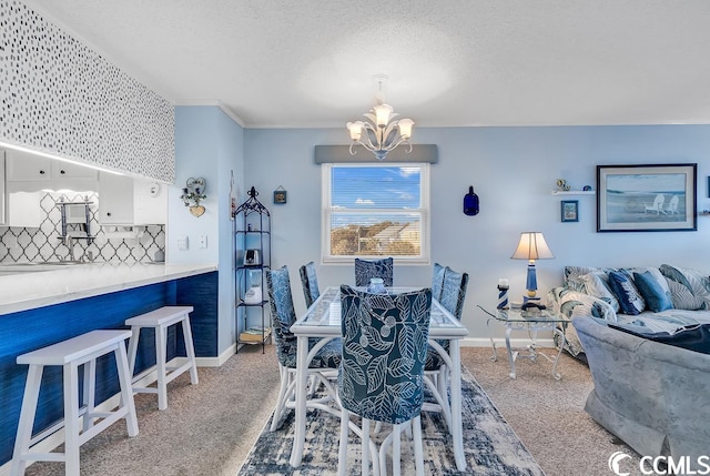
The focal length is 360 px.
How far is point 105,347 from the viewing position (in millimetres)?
2018

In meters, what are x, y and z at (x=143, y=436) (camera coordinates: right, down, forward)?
(-1.33, 1.25, 2.24)

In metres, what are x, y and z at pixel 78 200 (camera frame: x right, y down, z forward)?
(-3.08, -0.42, 3.96)

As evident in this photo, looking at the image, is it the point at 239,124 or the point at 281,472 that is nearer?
the point at 281,472

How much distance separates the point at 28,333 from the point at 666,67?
460 centimetres

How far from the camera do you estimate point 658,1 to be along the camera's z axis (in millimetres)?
1938

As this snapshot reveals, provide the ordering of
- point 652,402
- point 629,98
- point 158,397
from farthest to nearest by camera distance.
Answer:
point 629,98 > point 158,397 > point 652,402

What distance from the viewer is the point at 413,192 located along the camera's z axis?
4.15 metres

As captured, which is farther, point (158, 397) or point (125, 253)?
point (125, 253)

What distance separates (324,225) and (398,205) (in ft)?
2.95

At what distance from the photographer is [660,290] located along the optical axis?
3449mm

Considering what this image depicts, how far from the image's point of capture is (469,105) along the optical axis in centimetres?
351

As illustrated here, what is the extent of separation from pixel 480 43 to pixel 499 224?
222 cm

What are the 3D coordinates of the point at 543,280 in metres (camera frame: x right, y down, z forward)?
(2.14, 0.48, 4.04)

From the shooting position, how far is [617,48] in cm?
241

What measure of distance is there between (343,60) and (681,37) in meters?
2.20

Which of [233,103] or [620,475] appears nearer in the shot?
[620,475]

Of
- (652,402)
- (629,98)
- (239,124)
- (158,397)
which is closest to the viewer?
(652,402)

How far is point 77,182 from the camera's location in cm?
365

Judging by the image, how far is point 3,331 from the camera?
1.83 m

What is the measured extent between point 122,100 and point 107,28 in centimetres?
68

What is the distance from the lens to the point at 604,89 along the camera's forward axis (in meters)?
3.10

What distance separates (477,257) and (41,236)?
4.94 meters
